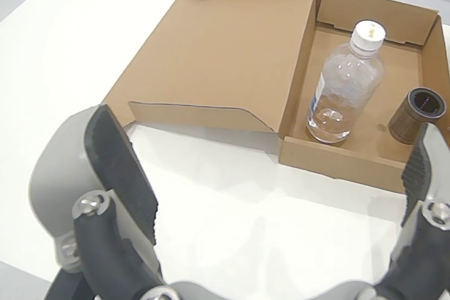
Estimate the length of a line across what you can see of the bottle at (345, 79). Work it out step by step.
Real size ≈ 6.2 cm
Edge pixels: (323, 66), (371, 96)
Size in the image = √((371 - 323)² + (96 - 66)²) = 57 px
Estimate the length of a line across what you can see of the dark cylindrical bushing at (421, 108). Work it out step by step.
Real size ≈ 8.2 cm
Edge pixels: (393, 137), (437, 93)
Size in the image = √((437 - 393)² + (137 - 93)²) = 62 px
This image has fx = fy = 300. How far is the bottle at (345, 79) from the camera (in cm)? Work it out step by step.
Distance from the camera = focal length · real size / size in the image = 300 · 6.2 / 57 = 32.6 cm
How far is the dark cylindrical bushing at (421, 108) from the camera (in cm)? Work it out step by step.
Distance from the camera = focal length · real size / size in the image = 300 · 8.2 / 62 = 39.7 cm
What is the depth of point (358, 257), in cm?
34.2
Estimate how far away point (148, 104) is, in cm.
35.6
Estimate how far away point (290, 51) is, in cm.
43.5
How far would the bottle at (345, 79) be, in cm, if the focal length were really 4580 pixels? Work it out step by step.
Distance from the camera = focal length · real size / size in the image = 4580 · 6.2 / 57 = 498.2 cm
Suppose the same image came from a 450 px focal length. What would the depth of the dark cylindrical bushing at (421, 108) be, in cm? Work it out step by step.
Distance from the camera = focal length · real size / size in the image = 450 · 8.2 / 62 = 59.5 cm
